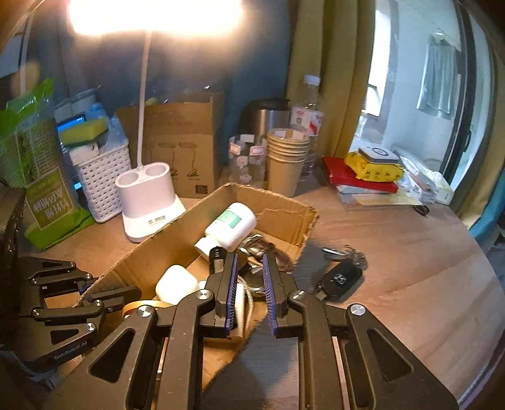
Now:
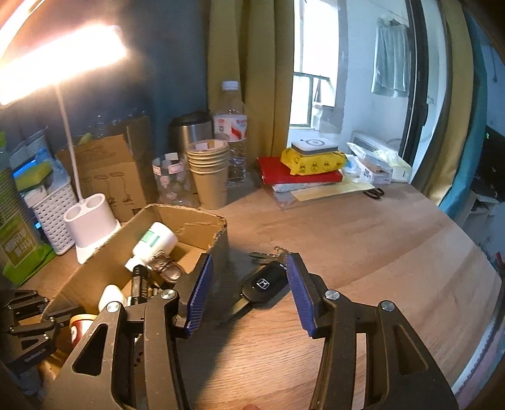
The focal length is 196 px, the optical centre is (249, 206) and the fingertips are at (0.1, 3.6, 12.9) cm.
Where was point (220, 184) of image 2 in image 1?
[296, 176]
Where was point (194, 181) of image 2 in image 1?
[268, 168]
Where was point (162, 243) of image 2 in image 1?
[244, 226]
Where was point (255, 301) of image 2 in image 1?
[332, 295]
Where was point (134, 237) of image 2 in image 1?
[208, 215]
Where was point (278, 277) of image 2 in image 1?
[353, 274]
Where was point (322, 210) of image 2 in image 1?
[381, 217]
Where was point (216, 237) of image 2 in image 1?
[311, 227]
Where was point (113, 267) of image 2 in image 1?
[180, 245]
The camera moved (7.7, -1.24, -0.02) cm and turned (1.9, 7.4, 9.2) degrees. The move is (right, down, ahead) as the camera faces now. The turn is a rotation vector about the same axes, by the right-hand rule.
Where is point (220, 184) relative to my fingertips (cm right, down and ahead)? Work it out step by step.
In image 1: (296, 176)
Lens distortion: small
Without the rotation = (296, 176) rotated by (-1.9, -7.4, -9.2) degrees = (265, 178)
Disparity in x = 265 - 220 = 45 px
Pixels from centre = 265 - 249 = 16 px
Depth = (focal length * move right - pixels from centre * move ahead) / disparity = (196 * 7.7 - 16 * (-0.02)) / 45 = (1509.2 - (-0.32)) / 45 = 1509.52 / 45 = 33.5 cm
Right of the camera = (x - centre x) * depth / focal length = (220 - 249) * 33.5 / 196 = -5.0 cm
Down from the camera = (y - centre y) * depth / focal length = (184 - 206) * 33.5 / 196 = -3.8 cm
Offset = (right, down, depth) - fingertips = (-5.0, -3.8, 33.5) - (0.1, 3.6, 12.9) = (-5.1, -7.4, 20.6) cm
Between the fingers? no
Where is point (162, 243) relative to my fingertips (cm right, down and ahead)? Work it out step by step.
In image 1: (244, 226)
Lens distortion: too large to triangulate
Depth ≈ 22.5 cm
Right of the camera ≈ -10.9 cm
Down from the camera ≈ 4.6 cm
Offset = (right, down, depth) - fingertips = (-10.9, 4.6, 22.5) - (0.1, 3.6, 12.9) = (-11.0, 1.0, 9.6) cm
Between the fingers? no
